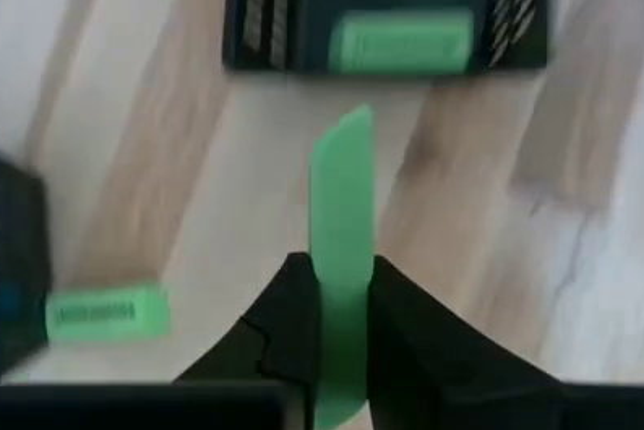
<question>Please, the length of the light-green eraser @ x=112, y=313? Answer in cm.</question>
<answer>Estimated 6.0 cm.</answer>
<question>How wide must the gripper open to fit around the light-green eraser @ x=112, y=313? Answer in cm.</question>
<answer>My estimate is 2.3 cm.</answer>
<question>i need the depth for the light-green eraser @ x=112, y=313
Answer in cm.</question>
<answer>It's about 23.9 cm away.</answer>
